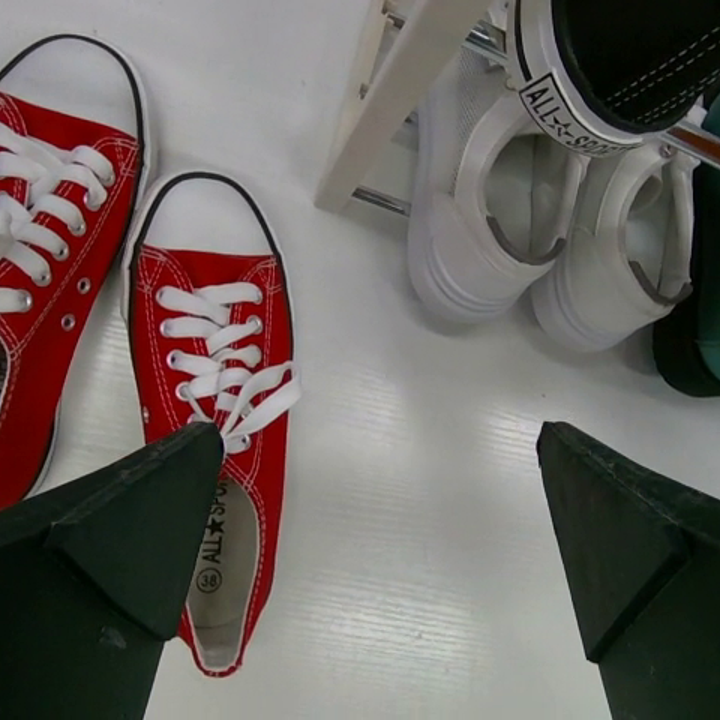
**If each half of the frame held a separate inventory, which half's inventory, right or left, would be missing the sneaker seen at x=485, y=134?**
left

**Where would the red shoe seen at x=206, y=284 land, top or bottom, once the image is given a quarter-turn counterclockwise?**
bottom

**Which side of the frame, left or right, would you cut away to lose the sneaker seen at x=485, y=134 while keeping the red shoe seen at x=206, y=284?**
right

